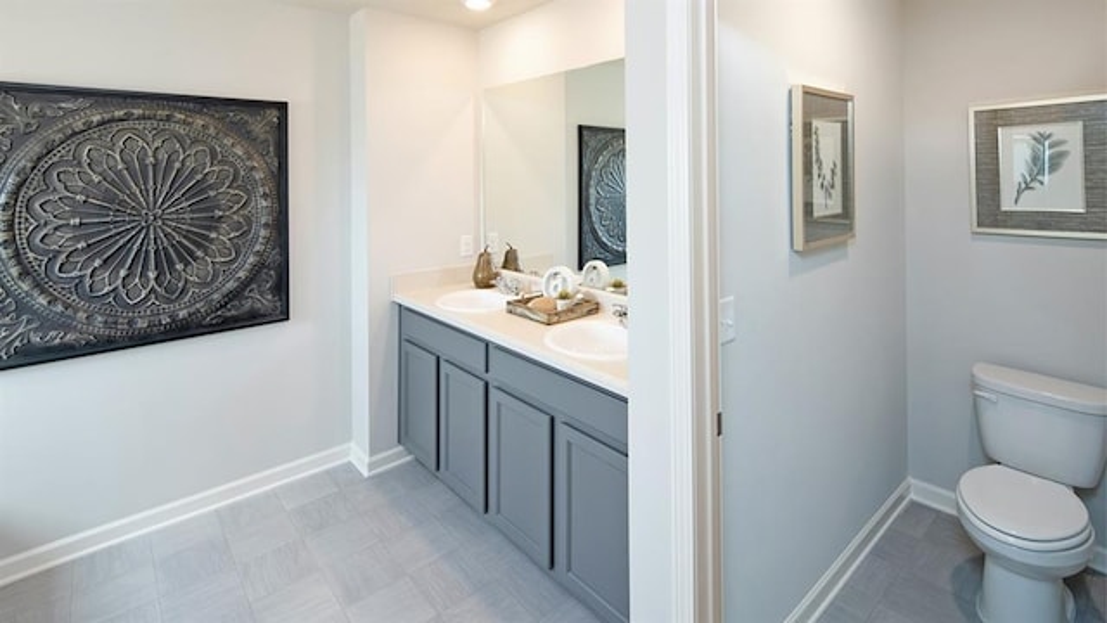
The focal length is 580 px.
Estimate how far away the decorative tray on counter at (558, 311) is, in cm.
243.4
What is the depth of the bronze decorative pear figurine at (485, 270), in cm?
304.5
